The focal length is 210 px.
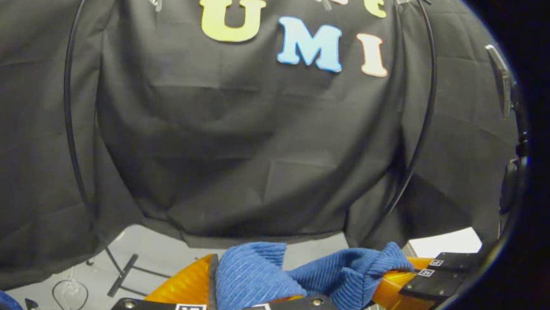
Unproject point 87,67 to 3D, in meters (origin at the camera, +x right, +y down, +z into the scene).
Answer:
(-0.892, -0.511, 0.594)

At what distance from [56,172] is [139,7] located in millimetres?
1067

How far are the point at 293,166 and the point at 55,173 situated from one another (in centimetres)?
123.5

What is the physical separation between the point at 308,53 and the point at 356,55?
27.6cm

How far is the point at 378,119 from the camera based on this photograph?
105.2 centimetres

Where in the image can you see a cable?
(70,294)

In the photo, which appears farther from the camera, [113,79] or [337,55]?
[337,55]

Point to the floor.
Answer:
(159, 255)

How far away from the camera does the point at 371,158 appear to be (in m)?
1.123

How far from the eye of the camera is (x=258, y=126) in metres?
0.937

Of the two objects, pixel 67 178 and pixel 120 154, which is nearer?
pixel 67 178

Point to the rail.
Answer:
(69, 108)

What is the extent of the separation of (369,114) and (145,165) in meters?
1.239

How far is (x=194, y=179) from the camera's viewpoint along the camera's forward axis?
1030 mm

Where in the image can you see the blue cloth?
(255, 278)

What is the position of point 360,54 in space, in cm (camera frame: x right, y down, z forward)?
(50.6, -59.4, 92.4)

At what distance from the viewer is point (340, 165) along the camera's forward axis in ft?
3.661

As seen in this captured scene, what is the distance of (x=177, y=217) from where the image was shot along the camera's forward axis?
1.134 metres

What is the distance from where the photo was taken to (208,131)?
2.950 ft

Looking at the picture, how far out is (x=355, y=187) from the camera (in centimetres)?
117.8
